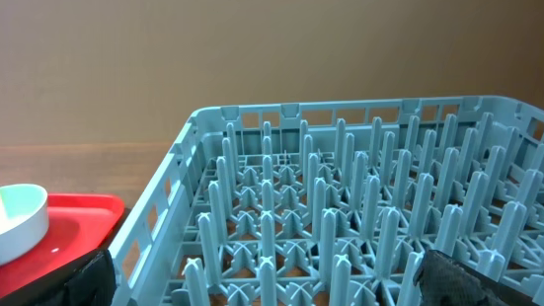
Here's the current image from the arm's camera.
camera to the surface at 221,55 longer than camera to the surface at 238,163? Reply YES or NO.

YES

what depth is the surface at 472,196 at

Estimated at 32.7 centimetres.

Give the range difference of the surface at 18,178 relative to the surface at 365,295.

26.7 centimetres more distance.

What is the true 3D distance from the surface at 221,55 to the surface at 18,178?

Estimated: 40.4 centimetres.

